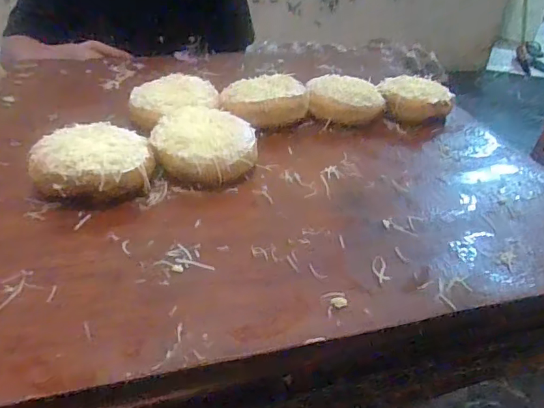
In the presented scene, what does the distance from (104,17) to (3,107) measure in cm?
61.3

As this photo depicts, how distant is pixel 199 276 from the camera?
1.121 feet

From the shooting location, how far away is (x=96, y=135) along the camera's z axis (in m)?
0.428

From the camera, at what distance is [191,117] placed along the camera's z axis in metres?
0.469

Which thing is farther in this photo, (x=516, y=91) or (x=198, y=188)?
(x=516, y=91)

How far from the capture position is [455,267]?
36.2 centimetres

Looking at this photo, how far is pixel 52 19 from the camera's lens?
1063mm

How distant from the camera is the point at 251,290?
0.335 metres

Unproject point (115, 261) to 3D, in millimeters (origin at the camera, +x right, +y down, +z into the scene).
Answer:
(-114, 42, 351)

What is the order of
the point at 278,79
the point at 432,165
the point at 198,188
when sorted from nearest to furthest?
the point at 198,188 < the point at 432,165 < the point at 278,79

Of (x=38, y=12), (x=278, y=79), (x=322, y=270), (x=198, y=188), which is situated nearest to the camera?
(x=322, y=270)

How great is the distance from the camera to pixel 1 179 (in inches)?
16.90

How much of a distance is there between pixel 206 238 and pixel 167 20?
0.873 metres

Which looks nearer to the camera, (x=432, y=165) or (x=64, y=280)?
(x=64, y=280)

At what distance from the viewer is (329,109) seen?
1.837 ft

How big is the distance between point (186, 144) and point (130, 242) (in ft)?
0.364

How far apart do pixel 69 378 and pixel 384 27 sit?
2.427 meters

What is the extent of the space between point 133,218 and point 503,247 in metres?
0.302

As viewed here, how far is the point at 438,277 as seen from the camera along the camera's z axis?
0.352 m

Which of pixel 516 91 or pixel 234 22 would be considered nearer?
pixel 234 22

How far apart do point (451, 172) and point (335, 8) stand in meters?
1.946

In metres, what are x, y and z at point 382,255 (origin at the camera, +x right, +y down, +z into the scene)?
(0.087, 0.041, 0.372)

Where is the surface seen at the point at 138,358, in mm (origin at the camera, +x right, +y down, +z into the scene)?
(-78, 91, 284)
